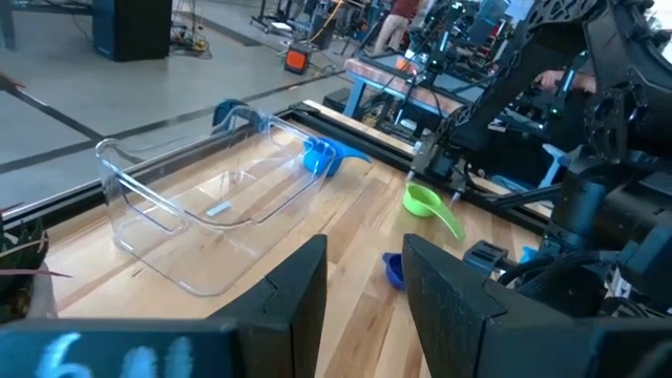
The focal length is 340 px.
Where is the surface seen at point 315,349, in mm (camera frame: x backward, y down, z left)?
(-83, 38, 6)

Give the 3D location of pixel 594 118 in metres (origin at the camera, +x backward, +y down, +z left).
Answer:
(-0.291, -0.064, -0.222)

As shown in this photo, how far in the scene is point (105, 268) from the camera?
336mm

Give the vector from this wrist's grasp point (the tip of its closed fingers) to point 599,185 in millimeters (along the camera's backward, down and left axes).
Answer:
(-170, -24, -207)

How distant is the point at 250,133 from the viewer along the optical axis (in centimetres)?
67.3

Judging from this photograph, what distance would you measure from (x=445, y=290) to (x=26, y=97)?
300.8cm

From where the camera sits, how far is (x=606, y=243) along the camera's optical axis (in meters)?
0.27

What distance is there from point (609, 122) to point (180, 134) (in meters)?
2.52

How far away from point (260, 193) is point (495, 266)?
0.34m

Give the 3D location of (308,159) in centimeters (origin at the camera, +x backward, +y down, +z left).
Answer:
(-62.6, -6.0, 5.5)

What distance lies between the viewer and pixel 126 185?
29.9cm

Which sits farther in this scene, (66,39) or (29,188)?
(66,39)

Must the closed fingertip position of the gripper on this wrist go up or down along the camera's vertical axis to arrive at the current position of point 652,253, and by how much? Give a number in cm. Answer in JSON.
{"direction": "down", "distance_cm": 2.1}

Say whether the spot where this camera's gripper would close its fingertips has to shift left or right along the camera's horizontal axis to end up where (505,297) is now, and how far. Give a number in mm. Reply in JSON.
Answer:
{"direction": "right", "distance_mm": 23}

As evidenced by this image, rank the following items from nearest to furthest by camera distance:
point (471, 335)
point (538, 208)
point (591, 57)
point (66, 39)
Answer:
1. point (471, 335)
2. point (591, 57)
3. point (538, 208)
4. point (66, 39)

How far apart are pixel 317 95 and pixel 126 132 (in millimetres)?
2347

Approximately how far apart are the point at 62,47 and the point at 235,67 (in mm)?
1620

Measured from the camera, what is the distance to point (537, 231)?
2.376 ft

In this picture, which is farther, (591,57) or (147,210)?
(147,210)

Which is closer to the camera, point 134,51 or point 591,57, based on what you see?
point 591,57

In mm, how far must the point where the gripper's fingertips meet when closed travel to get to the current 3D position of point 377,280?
353

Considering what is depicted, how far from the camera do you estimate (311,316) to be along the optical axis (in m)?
0.07

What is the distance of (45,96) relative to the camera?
2.26 meters

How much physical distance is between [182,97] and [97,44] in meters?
0.97

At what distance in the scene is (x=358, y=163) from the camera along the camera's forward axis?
2.406 feet

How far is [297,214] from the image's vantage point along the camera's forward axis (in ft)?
1.68

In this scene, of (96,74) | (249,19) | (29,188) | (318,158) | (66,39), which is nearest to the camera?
(318,158)
